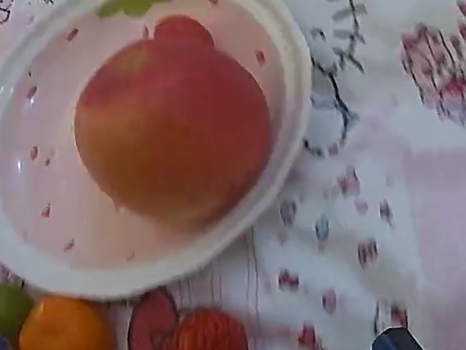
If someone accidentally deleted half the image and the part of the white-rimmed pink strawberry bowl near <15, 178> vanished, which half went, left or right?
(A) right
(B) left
B
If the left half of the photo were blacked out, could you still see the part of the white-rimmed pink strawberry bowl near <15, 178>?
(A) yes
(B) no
B
